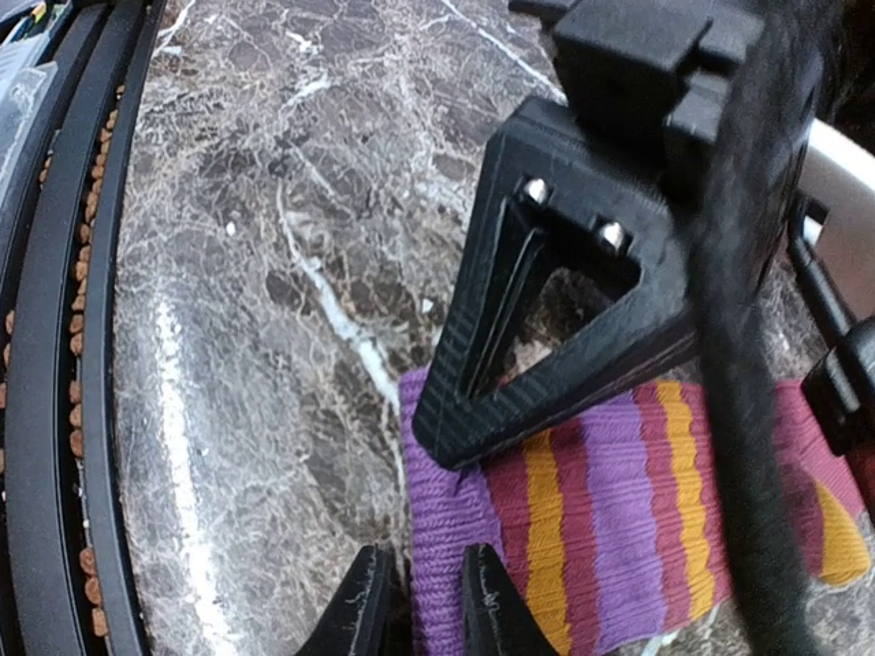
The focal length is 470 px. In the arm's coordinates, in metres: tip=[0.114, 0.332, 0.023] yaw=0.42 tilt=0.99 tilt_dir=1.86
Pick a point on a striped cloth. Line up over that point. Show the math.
Striped cloth: at (599, 511)
Spot straight below the gripper: (423, 566)
Error right in the image ≈ 0.048 m
Error up in the image ≈ 0.012 m
Image right, in the arm's axes = (cos(yaw), sin(yaw)) = (cos(0.42), sin(0.42)) = (0.913, 0.408)
Image up, in the arm's axes = (-sin(yaw), cos(yaw)) = (-0.408, 0.913)
Move = error right × image right + error up × image up = 0.048 × (0.913, 0.408) + 0.012 × (-0.408, 0.913) = (0.039, 0.031) m
New position = tip + move = (0.114, 0.332) + (0.039, 0.031) = (0.153, 0.363) m
Distance to move = √(0.039² + 0.031²) = 0.050 m
Already lined up (within 0.02 m)? 0.050 ≥ 0.02, so no
